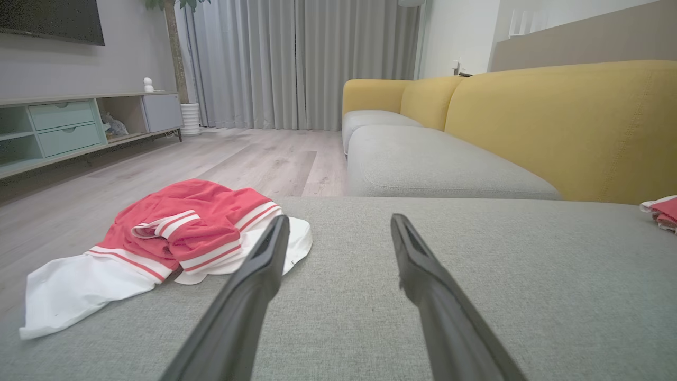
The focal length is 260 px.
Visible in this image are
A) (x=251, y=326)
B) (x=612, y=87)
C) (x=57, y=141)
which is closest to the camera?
(x=251, y=326)

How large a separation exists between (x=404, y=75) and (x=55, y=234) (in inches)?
146.40

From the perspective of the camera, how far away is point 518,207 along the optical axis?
445 millimetres

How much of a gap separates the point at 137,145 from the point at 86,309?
2930 mm

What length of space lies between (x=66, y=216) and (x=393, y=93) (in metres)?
2.721

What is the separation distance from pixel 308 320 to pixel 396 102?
286.1 centimetres

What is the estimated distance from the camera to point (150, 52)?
8.539 ft

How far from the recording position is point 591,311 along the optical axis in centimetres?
22.8

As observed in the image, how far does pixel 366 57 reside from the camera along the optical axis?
3.398m

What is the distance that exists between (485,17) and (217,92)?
3232mm

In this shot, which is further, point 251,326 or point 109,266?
point 109,266

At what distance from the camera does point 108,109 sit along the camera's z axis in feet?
7.013

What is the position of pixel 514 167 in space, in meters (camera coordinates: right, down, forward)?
(0.555, -0.108, 0.804)

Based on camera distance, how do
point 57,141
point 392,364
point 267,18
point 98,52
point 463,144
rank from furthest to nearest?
point 267,18 → point 98,52 → point 57,141 → point 463,144 → point 392,364

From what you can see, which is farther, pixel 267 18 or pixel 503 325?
pixel 267 18

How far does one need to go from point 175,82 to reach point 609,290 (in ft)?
12.754

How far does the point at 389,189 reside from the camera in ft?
2.199

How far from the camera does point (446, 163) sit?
76.2 cm

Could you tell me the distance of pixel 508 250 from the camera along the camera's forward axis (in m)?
0.310

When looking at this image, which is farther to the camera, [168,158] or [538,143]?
[168,158]

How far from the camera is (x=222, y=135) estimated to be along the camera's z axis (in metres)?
3.079

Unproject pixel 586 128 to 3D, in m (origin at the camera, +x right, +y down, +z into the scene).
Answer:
(0.681, -0.200, 0.681)

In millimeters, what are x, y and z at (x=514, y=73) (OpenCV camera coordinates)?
(740, -538, 1060)
